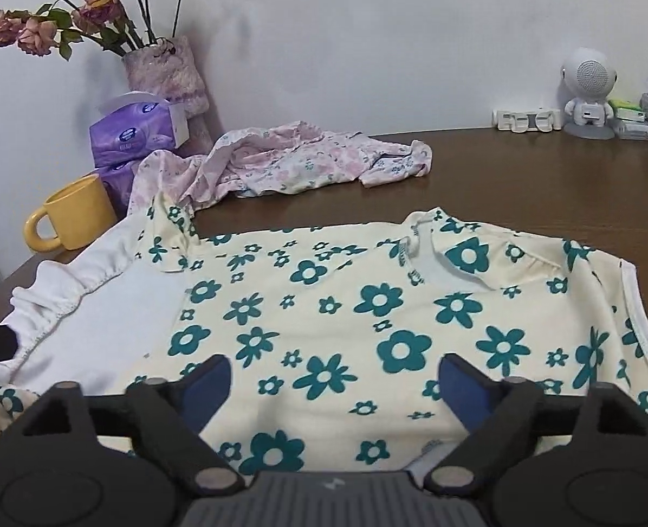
Can you tell if the spot at (373, 295) is closer to the camera than the spot at (527, 36)? (Y/N)
Y
Find out if the spot at (138, 232) is farther than 0.7 meters from the camera
(Y/N)
N
Is the spot at (643, 451) at less than 0.09 meters from the camera? (Y/N)
Y
Check whether the distance from the camera to the spot at (263, 356) is below 0.2 meters. (Y/N)
N
Does the spot at (292, 62) appear deeper in the image than the spot at (211, 516)? (Y/N)
Y
